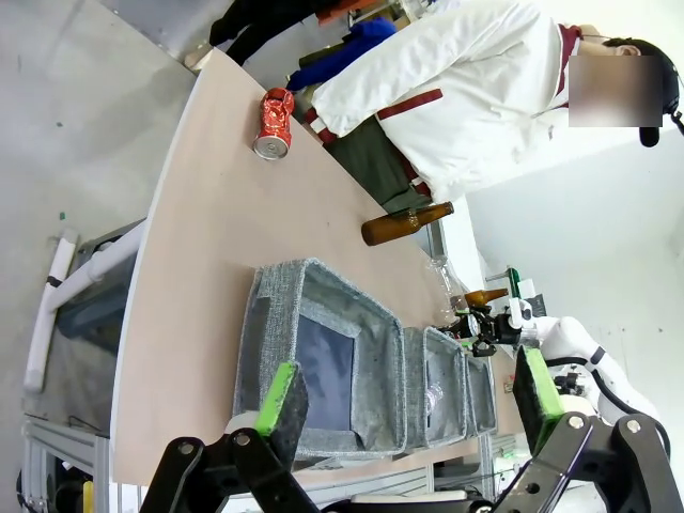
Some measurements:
Prompt: From the red can located at [274, 107], how far is the surface at [379, 60]? Report lengths in centimeters.
Response: roughly 25.7 centimeters

Prompt: What's the camera depth reading for the surface at [206, 307]? Report lengths in centimeters.
Response: Its depth is about 42.1 centimeters.

Prompt: What distance separates the red can located at [274, 107] from the camera? Report lengths in centimeters.
Response: 56.9 centimeters, roughly.

Prompt: please estimate depth for the surface at [437, 115]
Report lengths in centimeters.
Response: Its depth is about 80.8 centimeters.

Prompt: Which would the camera see as farther away: the surface at [379, 60] or the surface at [288, 52]?
Response: The surface at [288, 52], I'd say.

Prompt: If I'm looking through this camera, how far away is the surface at [343, 242]? Report lengths in centimeters.
Response: About 74.3 centimeters from the camera.

Prompt: Under 32 centimeters from the camera, the surface at [222, 286]?
Response: no

